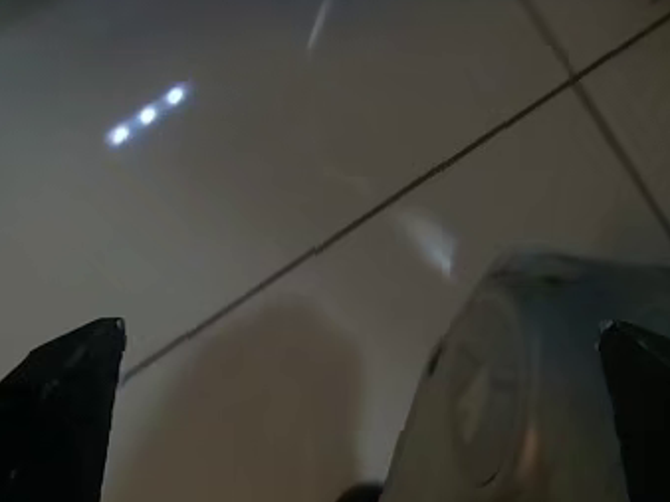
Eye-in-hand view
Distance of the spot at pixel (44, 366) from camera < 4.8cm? No
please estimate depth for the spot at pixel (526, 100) Roughly 53.3cm.
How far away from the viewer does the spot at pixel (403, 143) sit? About 51.9cm.
